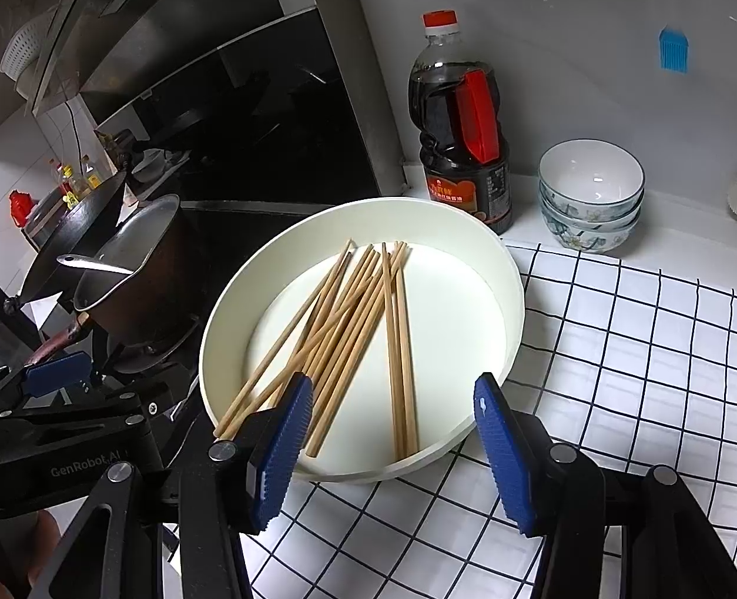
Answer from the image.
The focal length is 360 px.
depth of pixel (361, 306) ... 14 in.
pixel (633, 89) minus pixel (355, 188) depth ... -9 in.
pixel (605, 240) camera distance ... 12 in.
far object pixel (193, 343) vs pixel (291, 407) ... Pixel (193, 343).
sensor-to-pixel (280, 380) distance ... 13 in.
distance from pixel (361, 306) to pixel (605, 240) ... 10 in.
